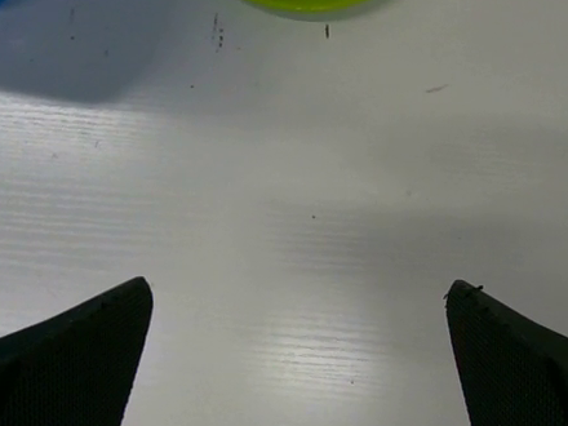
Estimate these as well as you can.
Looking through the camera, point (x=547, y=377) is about 8.0 centimetres away.
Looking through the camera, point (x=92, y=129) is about 26.5 centimetres away.
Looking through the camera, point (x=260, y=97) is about 26.7 centimetres away.
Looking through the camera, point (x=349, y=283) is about 28.5 centimetres away.
